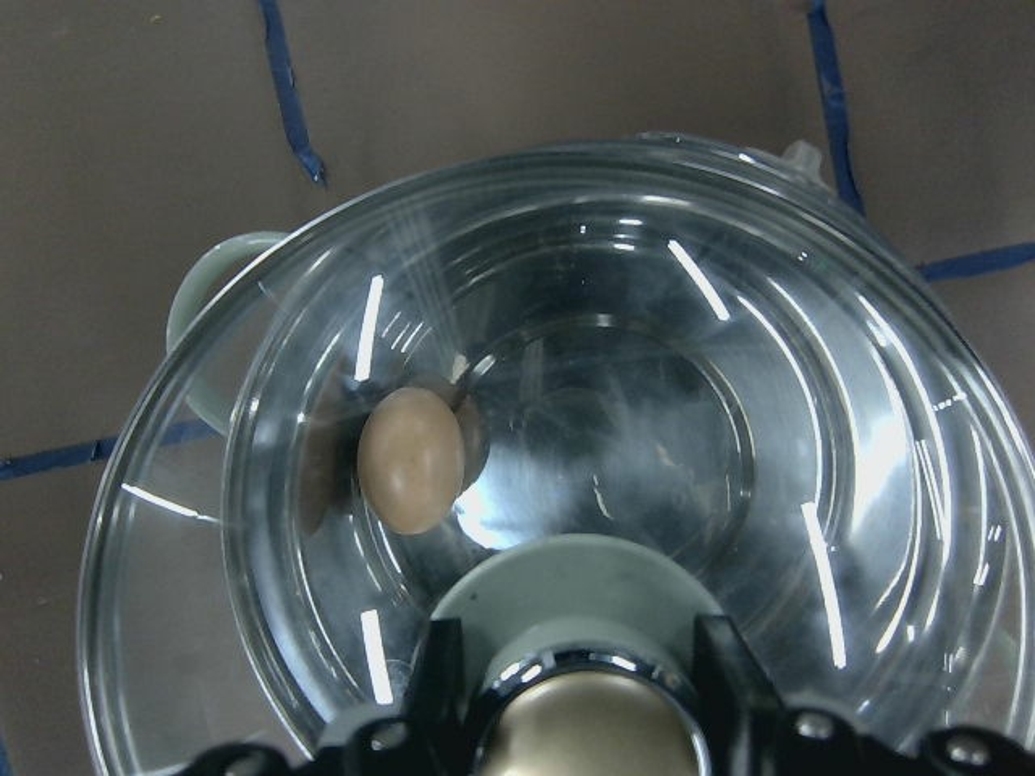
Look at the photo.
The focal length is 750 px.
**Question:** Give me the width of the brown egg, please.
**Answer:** Around 41 millimeters.

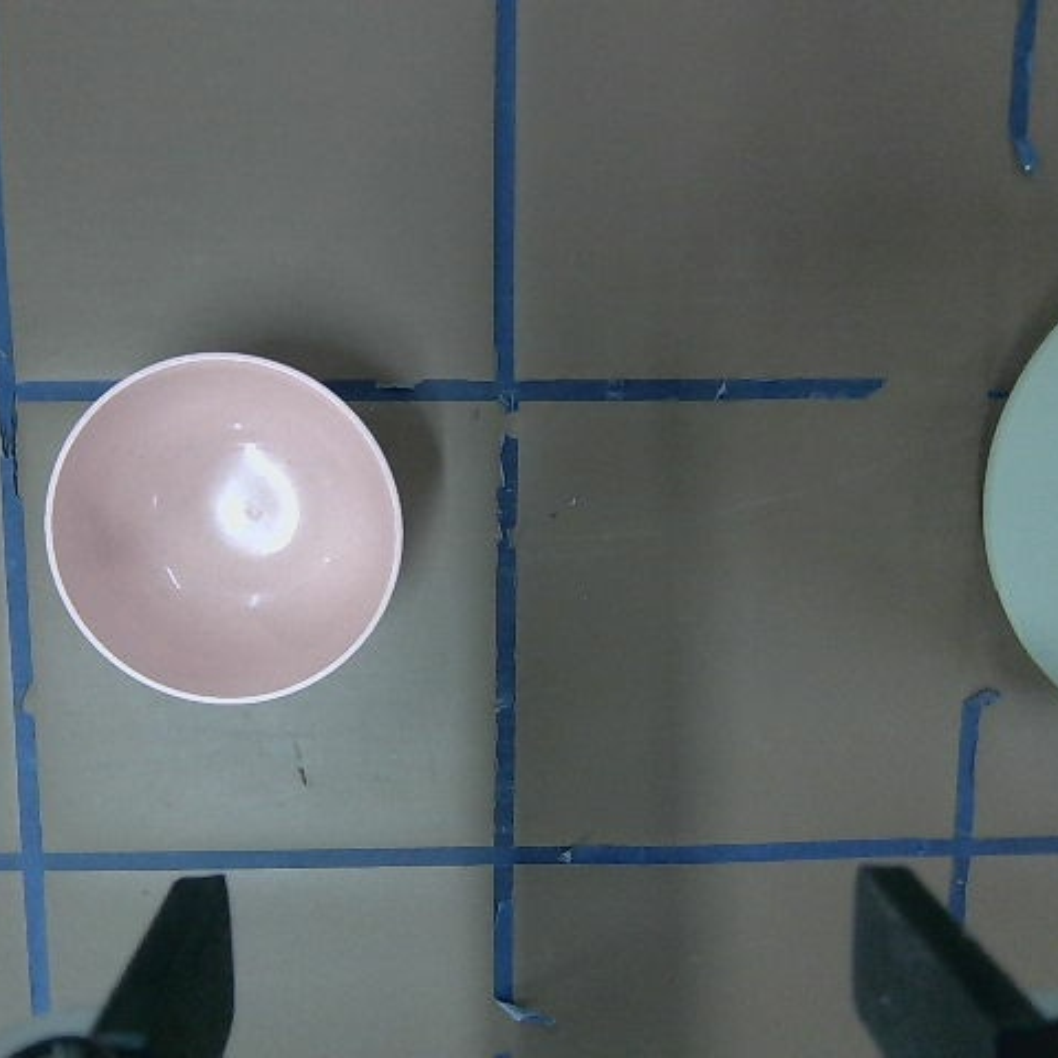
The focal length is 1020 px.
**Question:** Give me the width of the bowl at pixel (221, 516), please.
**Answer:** Around 149 millimeters.

